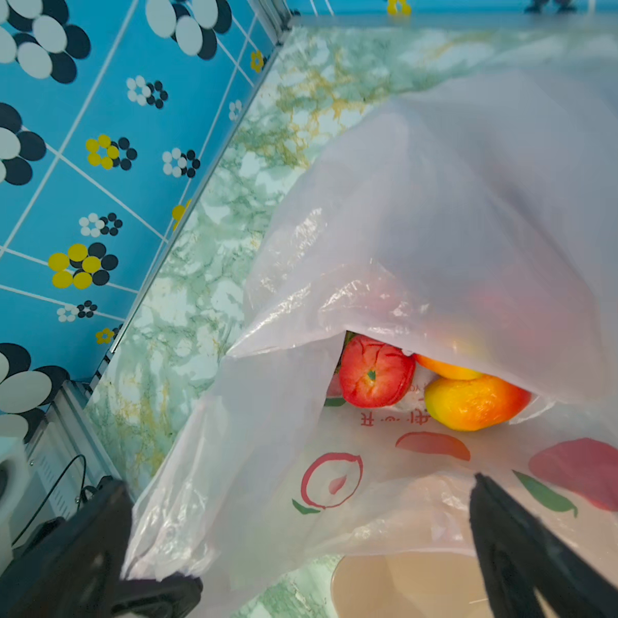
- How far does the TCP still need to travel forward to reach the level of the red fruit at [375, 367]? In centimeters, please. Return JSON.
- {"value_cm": 17.8}
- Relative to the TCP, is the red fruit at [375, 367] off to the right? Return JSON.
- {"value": true}
